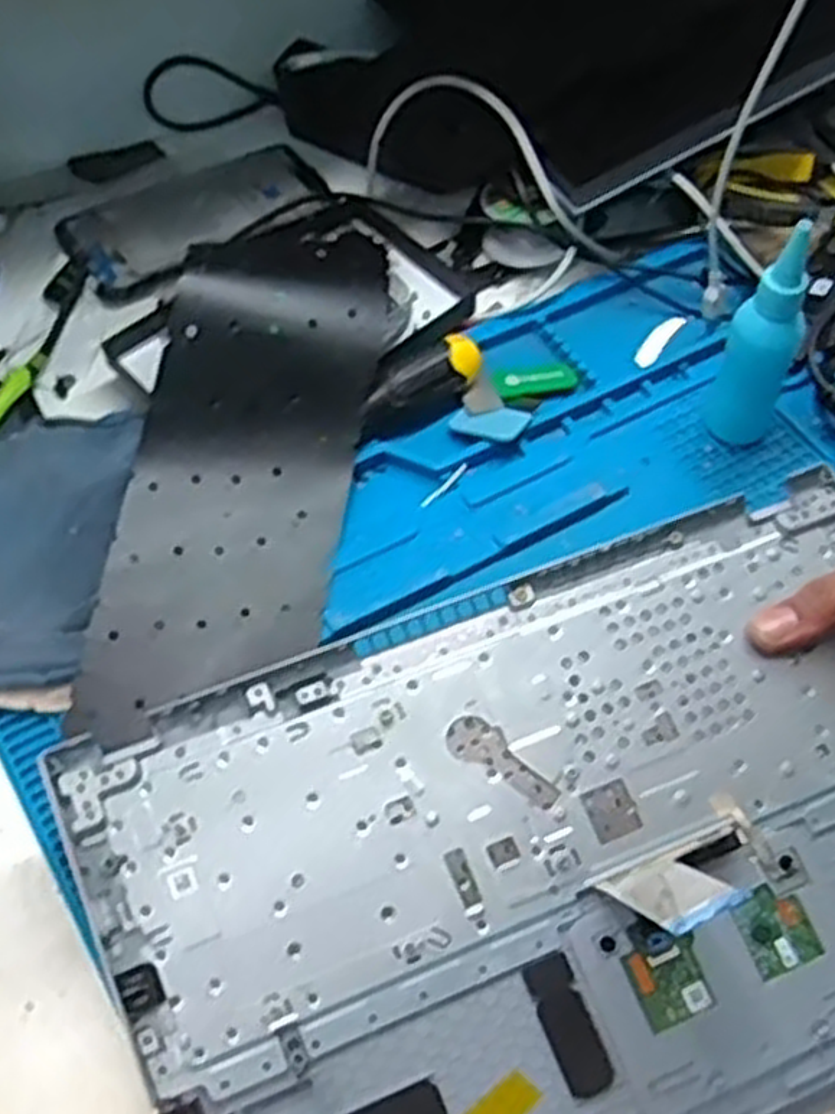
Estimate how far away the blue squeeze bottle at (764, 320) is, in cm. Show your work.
Opposite edges: (804, 219), (728, 448)
Physical size ≈ 12.1 cm
Size in the image = √((804 - 728)² + (448 - 219)²) = 241 px
Focal length ≈ 1040 px
Distance from the camera = focal length · physical size / size in the image = 1040 · 12.1 / 241 = 52.2 cm
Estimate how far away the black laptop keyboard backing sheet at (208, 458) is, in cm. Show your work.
Opposite edges: (261, 235), (127, 745)
Physical size ≈ 25.1 cm
Size in the image = √((261 - 127)² + (745 - 235)²) = 527 px
Distance from the camera = focal length · physical size / size in the image = 1040 · 25.1 / 527 = 49.5 cm
